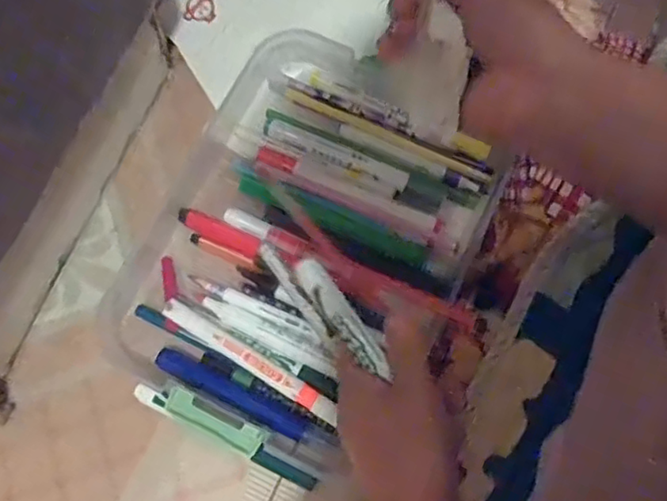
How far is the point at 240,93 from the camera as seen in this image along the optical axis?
19.77 inches

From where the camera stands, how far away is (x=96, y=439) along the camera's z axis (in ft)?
1.453

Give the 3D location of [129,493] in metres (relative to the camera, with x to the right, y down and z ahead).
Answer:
(-0.141, 0.167, 0.431)

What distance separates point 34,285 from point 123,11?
0.233 metres

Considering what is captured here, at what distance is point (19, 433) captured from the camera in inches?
17.57

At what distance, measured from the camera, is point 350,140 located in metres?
0.487

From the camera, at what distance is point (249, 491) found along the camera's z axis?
1.420 ft

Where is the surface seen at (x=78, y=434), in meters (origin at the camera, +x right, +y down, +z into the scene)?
(-0.181, 0.130, 0.445)

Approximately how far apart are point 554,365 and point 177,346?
0.255 metres

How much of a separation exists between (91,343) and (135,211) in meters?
0.104

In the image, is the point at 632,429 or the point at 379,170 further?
the point at 379,170

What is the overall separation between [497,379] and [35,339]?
0.329 meters

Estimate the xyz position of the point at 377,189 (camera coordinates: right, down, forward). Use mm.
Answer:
(33, -46, 471)

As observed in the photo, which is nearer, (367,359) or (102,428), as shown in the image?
(367,359)

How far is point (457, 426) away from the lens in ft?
1.283

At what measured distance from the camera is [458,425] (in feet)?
1.282

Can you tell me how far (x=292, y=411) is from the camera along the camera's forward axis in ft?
1.407

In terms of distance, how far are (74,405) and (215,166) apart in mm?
204

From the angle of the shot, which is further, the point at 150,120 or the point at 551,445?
the point at 150,120

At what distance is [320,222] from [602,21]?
301 mm

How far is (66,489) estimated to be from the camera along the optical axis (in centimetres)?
43.3

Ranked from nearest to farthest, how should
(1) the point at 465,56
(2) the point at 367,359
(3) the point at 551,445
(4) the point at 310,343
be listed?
1. (1) the point at 465,56
2. (2) the point at 367,359
3. (3) the point at 551,445
4. (4) the point at 310,343

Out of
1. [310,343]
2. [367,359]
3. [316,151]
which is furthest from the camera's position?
[316,151]
